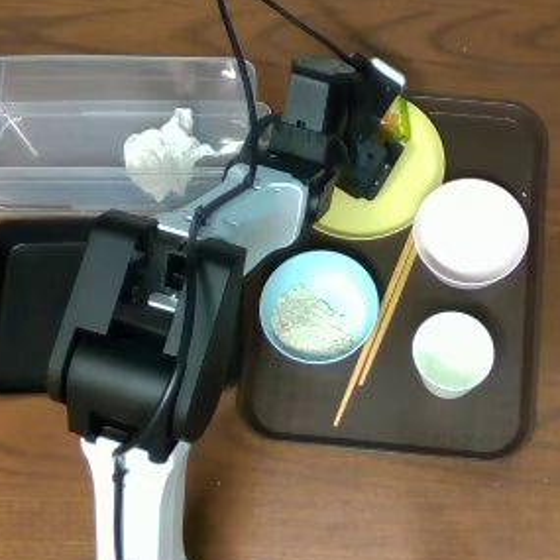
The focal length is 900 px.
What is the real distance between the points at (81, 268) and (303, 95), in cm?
28.9
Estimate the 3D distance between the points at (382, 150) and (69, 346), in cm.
43.3
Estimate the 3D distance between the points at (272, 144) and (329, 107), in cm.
5.9
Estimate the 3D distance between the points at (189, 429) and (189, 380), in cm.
3.5
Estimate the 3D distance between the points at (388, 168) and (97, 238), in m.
0.42
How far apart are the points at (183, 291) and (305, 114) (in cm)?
28.0
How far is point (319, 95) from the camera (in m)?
0.76
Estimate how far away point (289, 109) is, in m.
0.77
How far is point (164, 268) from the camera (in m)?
0.57
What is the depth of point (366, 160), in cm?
89.7
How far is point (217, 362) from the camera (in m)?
0.56
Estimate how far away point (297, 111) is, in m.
0.77
